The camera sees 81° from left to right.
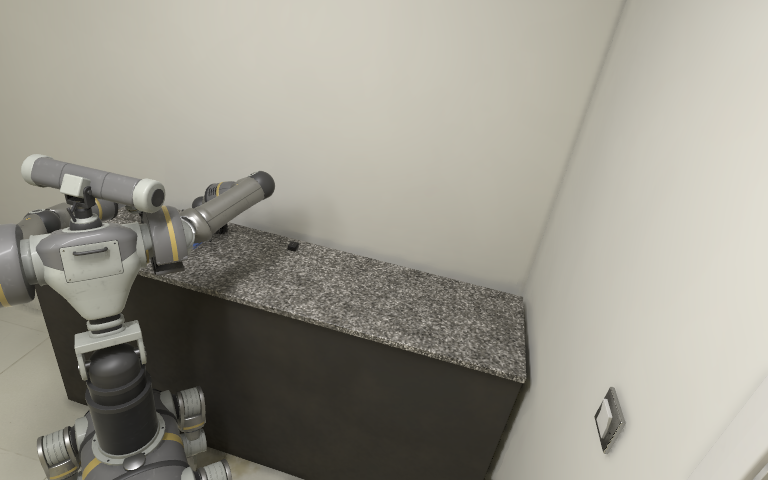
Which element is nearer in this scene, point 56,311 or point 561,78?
point 561,78

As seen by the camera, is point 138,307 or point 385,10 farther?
point 138,307

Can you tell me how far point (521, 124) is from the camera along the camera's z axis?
1559 mm

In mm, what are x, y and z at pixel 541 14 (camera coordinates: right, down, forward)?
(491, -703, 1398)

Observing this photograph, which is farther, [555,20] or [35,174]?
[555,20]

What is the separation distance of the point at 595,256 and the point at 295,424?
4.255ft

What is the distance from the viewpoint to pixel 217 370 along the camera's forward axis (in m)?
1.744

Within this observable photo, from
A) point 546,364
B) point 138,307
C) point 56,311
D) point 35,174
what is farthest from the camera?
point 56,311

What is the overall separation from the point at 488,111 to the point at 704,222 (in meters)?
0.989

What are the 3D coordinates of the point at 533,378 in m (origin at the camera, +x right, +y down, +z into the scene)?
(0.470, 0.435, 1.410)

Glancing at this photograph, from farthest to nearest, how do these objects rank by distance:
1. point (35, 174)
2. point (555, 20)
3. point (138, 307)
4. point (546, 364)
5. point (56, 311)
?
1. point (56, 311)
2. point (138, 307)
3. point (555, 20)
4. point (546, 364)
5. point (35, 174)

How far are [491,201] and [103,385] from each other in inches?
54.05

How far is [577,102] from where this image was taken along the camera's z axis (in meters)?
1.490

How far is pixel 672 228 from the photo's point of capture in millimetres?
766

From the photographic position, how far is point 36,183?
1.122 metres

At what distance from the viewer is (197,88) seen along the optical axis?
1754 millimetres

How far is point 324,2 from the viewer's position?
151.5 cm

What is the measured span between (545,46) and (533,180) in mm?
452

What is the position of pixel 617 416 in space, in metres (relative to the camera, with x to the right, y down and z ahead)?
(0.410, 0.310, 0.788)

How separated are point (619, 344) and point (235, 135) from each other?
5.080 feet

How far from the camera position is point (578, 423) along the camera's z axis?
0.978 metres

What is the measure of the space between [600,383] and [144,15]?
6.232 feet

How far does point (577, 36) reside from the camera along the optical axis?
55.29 inches
